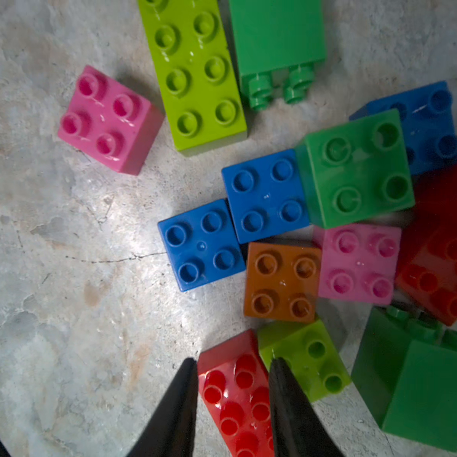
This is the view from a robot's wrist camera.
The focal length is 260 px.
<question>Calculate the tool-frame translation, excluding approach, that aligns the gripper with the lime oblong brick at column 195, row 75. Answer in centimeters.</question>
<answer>1.4 cm to the left; 9.2 cm up.</answer>
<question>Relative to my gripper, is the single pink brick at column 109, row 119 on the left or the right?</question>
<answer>Left.</answer>
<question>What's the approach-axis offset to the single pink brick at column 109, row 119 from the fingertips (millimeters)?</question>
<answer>51 mm.</answer>
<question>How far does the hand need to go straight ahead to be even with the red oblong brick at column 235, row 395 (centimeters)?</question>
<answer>1.2 cm.</answer>
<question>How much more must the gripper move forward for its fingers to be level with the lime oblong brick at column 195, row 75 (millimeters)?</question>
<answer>54 mm.</answer>
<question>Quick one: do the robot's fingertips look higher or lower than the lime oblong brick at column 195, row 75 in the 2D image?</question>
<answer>Lower.</answer>
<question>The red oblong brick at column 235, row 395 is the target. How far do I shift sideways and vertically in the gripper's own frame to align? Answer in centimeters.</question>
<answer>0.3 cm to the right; 3.1 cm down.</answer>
